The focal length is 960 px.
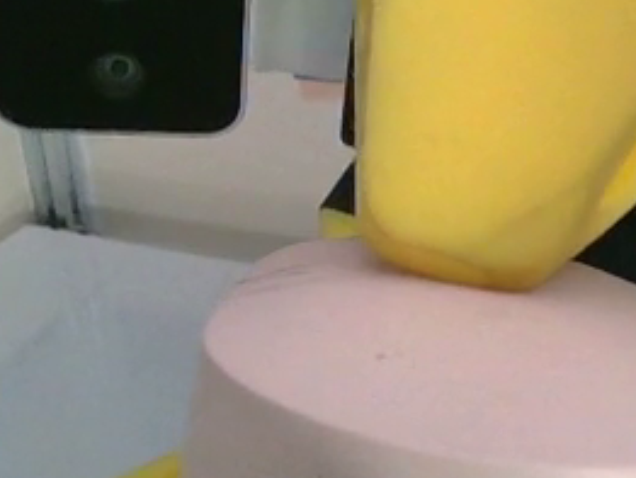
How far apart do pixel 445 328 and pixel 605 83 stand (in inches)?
0.86

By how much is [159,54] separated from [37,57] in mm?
19

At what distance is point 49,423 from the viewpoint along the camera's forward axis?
0.604m

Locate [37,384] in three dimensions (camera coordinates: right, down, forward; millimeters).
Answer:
(-173, 89, 639)

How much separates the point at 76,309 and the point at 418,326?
0.673m

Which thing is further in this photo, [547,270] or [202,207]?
[202,207]

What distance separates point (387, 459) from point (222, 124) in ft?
0.400

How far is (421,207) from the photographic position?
0.072 metres

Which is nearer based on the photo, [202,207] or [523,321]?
[523,321]

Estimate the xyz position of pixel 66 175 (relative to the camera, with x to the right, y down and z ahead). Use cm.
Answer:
(-21.8, -5.8, 87.4)

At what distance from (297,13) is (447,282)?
4.14 inches

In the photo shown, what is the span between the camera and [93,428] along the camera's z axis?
1.952 feet

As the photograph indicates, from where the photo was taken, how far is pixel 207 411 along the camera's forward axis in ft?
0.207

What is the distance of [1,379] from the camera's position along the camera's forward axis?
0.648 metres

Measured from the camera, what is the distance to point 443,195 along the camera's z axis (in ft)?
0.235

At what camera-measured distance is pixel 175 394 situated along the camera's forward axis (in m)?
0.619

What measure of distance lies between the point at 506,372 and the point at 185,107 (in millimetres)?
114

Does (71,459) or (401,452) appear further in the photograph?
(71,459)

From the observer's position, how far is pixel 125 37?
0.156m

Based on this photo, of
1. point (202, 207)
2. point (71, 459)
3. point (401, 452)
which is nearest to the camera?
point (401, 452)

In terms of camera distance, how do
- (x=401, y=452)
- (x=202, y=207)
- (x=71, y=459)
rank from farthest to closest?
(x=202, y=207), (x=71, y=459), (x=401, y=452)

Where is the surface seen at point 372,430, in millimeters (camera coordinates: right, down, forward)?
(3, 11, 55)

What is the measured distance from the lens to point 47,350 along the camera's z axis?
672 millimetres
